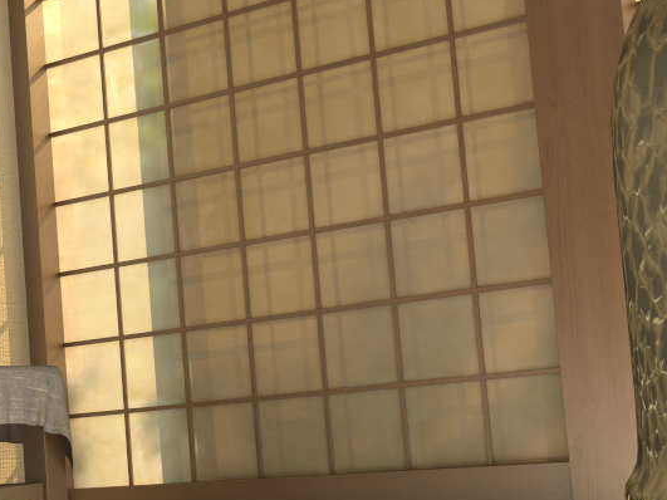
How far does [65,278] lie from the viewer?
3910mm

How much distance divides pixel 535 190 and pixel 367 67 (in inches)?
26.3

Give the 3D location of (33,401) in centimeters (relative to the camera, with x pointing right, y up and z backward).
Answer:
(-78, -39, -287)

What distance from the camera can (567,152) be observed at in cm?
303

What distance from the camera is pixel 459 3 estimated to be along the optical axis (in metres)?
3.32

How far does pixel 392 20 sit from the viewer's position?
11.2 feet

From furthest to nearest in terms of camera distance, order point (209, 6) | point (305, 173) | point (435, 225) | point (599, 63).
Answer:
point (209, 6), point (305, 173), point (435, 225), point (599, 63)

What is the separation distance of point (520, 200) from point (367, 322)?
0.59 m

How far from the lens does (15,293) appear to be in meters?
3.82

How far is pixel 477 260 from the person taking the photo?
321 centimetres

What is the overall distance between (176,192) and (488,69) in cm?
112

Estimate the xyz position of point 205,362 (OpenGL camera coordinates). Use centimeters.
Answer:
(-42, -37, -361)

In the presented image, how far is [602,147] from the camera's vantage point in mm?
2985

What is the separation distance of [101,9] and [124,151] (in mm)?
517

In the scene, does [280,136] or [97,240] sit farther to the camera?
[97,240]

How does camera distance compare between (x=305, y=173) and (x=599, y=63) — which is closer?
(x=599, y=63)

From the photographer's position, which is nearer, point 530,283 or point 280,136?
point 530,283

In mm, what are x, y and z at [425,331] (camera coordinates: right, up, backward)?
(269, -238, -3265)

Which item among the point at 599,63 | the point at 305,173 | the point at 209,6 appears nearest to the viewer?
the point at 599,63

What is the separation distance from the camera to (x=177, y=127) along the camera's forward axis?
375cm

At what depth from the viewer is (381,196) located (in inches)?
133

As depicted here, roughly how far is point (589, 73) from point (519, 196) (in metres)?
0.38

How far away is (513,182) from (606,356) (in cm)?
58
